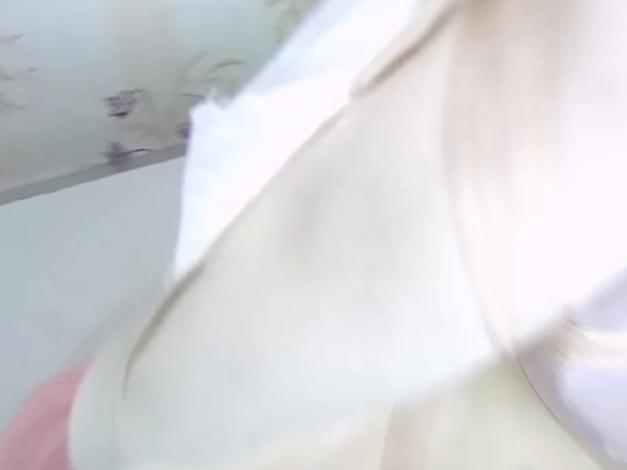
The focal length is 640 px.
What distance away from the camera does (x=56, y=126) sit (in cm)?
51.7

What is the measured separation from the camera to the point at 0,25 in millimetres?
468

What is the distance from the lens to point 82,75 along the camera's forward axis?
505 mm

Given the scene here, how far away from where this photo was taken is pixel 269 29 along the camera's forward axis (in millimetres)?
538

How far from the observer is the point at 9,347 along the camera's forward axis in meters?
0.428
